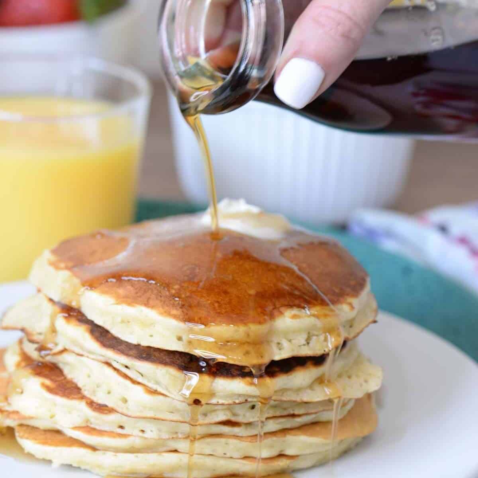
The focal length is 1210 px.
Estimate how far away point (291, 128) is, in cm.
56.9
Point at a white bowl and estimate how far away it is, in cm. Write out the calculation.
Position in the image: (292, 163)
Edges: (175, 147), (404, 178)
Size in the image = sqrt((404 - 175)^2 + (178 - 147)^2) = 231 px
Actual size: about 11.2 cm
Distance from the camera = focal length * actual size / size in the image = 1210 * 11.2 / 231 = 58.7 cm
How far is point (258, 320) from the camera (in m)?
0.338
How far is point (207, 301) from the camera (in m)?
0.340
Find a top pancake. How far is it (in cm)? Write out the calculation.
Position in the image: (204, 282)
Edges: (32, 275), (367, 291)
Size in the image = sqrt((367 - 32)^2 + (291 - 275)^2) = 335 px
Actual size: about 9.8 cm
Distance from the camera = focal length * actual size / size in the image = 1210 * 9.8 / 335 = 35.4 cm
